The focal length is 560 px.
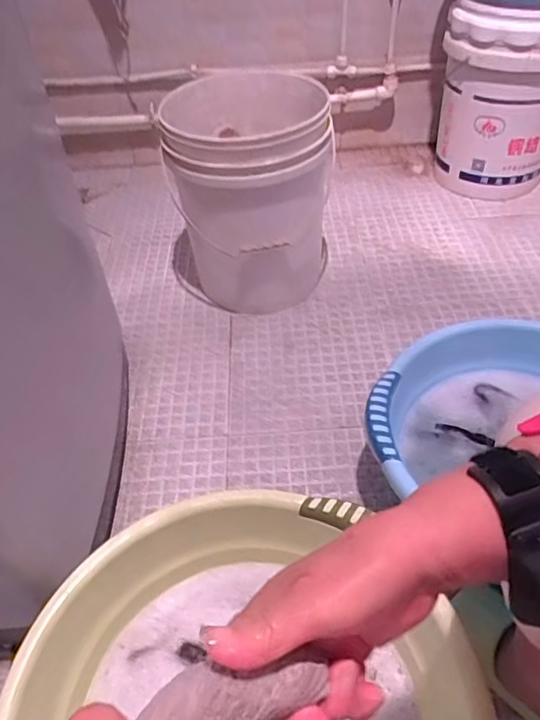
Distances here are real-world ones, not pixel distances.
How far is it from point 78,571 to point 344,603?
0.42 meters

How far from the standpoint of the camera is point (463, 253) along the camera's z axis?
1226 millimetres

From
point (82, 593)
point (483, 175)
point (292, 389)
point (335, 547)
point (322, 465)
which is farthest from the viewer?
point (483, 175)

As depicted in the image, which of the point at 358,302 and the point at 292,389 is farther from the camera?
the point at 358,302

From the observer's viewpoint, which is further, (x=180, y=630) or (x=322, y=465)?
(x=322, y=465)

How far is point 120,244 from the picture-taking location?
130.9cm

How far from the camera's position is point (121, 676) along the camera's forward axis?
60.8 centimetres

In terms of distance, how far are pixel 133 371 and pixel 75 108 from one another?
82.0cm

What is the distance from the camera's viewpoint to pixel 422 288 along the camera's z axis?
3.794 feet

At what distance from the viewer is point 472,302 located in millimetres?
1109

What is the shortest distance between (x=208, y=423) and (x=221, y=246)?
1.037 ft

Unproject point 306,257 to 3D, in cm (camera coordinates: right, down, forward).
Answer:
(6.9, -19.4, 106.2)

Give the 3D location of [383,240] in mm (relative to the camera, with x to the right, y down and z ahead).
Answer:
(259, -273, 1280)

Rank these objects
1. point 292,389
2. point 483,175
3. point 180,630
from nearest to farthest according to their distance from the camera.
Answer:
point 180,630 < point 292,389 < point 483,175

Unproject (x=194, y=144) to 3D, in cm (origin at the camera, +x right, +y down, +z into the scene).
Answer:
(-12.0, -34.2, 88.6)

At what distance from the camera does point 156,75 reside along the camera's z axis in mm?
1387

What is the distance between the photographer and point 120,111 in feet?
4.77

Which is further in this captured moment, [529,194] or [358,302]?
[529,194]

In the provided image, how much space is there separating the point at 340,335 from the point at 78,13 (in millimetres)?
952

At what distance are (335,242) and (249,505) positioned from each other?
0.79m

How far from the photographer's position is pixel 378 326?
3.560ft

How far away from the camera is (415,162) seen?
1443mm

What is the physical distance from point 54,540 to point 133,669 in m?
0.20
